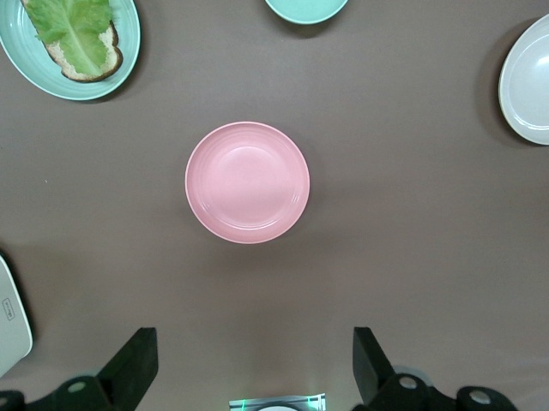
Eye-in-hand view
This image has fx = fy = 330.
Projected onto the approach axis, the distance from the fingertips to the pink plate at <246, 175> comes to 39.1 centimeters.
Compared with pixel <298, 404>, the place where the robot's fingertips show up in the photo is higher.
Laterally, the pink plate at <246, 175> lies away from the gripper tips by 4.1 centimeters left.
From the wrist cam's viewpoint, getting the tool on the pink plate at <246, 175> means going up.
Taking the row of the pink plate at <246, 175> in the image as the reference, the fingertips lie below it.
